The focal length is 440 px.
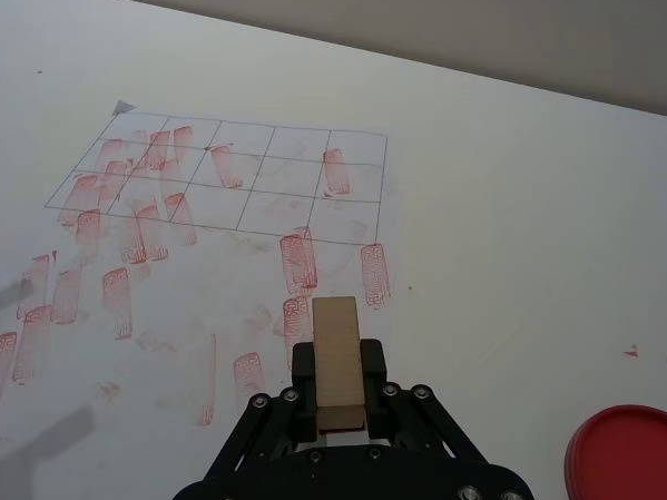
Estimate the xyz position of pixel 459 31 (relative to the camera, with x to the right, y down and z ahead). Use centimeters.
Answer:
(9.4, -16.3, 32.4)

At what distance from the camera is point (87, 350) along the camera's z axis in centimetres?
19.0

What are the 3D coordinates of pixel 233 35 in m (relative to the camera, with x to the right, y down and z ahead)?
(-0.072, -0.155, 0.311)

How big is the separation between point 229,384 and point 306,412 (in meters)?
0.048

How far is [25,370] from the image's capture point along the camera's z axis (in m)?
0.184

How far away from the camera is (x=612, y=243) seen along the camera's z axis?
211 millimetres

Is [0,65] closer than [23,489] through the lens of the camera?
No

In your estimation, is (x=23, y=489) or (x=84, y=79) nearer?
(x=23, y=489)

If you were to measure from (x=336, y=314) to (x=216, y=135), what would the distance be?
145 millimetres

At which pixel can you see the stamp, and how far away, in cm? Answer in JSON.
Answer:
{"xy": [339, 358], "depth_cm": 16.8}

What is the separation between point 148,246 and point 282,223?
0.069 m

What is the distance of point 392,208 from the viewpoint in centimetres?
23.1

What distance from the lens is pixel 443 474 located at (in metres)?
0.108

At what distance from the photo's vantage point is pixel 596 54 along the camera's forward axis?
0.988ft

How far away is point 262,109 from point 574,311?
0.204m

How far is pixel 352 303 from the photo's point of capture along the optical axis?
18.5 cm

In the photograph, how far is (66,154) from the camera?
25.6 cm

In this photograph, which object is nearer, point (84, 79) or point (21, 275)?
point (21, 275)
